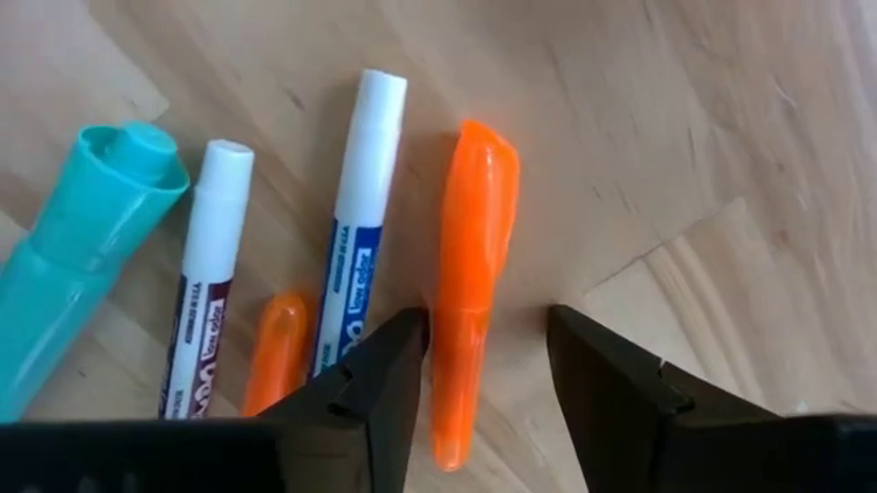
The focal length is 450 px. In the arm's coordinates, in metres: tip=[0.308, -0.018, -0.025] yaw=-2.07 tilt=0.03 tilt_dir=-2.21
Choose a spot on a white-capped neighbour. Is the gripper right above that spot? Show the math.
White-capped neighbour: at (359, 206)
Spot straight below the gripper: (489, 324)
Error right in the image ≈ -0.027 m
Error up in the image ≈ 0.033 m
Image right, in the arm's axes = (cos(yaw), sin(yaw)) = (cos(-2.07), sin(-2.07)) = (-0.479, -0.878)
Image up, in the arm's axes = (-sin(yaw), cos(yaw)) = (0.878, -0.479)
Move = error right × image right + error up × image up = -0.027 × (-0.479, -0.878) + 0.033 × (0.878, -0.479) = (0.042, 0.008) m
Target = tip + move = (0.308, -0.018) + (0.042, 0.008) = (0.350, -0.010) m
Distance to move = √(0.042² + 0.008²) = 0.043 m
Lined up (within 0.02 m)? 0.043 ≥ 0.02, so no
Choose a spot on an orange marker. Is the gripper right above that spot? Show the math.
Orange marker: at (467, 274)
Spot straight below the gripper: (489, 324)
Error right in the image ≈ -0.006 m
Error up in the image ≈ 0.018 m
Image right, in the arm's axes = (cos(yaw), sin(yaw)) = (cos(-2.07), sin(-2.07)) = (-0.479, -0.878)
Image up, in the arm's axes = (-sin(yaw), cos(yaw)) = (0.878, -0.479)
Move = error right × image right + error up × image up = -0.006 × (-0.479, -0.878) + 0.018 × (0.878, -0.479) = (0.019, -0.003) m
Target = tip + move = (0.308, -0.018) + (0.019, -0.003) = (0.327, -0.021) m
Distance to move = √(0.019² + (-0.003)²) = 0.019 m
Lined up (within 0.02 m)? 0.019 < 0.02, so yes
